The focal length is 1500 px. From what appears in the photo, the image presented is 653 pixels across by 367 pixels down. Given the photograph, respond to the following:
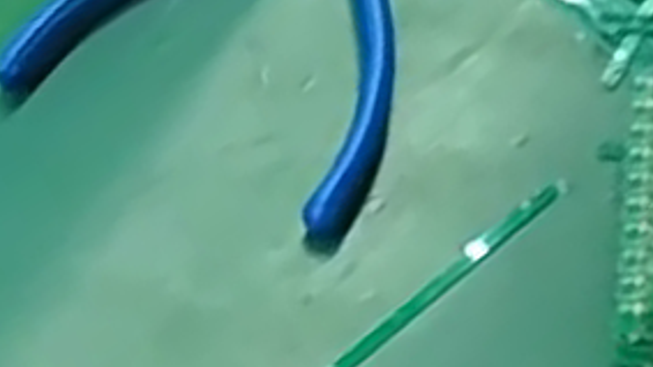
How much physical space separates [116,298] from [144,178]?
0.037m

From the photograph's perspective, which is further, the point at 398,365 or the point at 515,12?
the point at 515,12

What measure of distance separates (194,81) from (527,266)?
0.105 meters

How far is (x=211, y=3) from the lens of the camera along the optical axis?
424 mm

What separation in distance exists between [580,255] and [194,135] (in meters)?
0.105

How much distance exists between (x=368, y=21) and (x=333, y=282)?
0.081m

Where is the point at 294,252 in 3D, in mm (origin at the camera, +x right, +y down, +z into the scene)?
(-8, 17, 376)

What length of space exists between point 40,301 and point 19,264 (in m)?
0.012

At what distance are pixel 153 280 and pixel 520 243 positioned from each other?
0.091 meters

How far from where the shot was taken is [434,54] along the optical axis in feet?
1.367

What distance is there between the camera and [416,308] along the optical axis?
0.360m

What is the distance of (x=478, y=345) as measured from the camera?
0.355 m

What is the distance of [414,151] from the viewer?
0.396 m

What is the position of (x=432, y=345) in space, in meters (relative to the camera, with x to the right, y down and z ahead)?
(0.025, 0.038, 0.355)

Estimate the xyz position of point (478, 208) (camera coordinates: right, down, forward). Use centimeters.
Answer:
(3.8, 0.6, 38.3)

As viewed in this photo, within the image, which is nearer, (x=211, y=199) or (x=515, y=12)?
(x=211, y=199)

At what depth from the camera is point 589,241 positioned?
14.71 inches

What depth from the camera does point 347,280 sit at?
0.370 m

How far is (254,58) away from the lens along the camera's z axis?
41.4cm

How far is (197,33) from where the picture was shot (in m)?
0.418

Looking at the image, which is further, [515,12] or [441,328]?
[515,12]
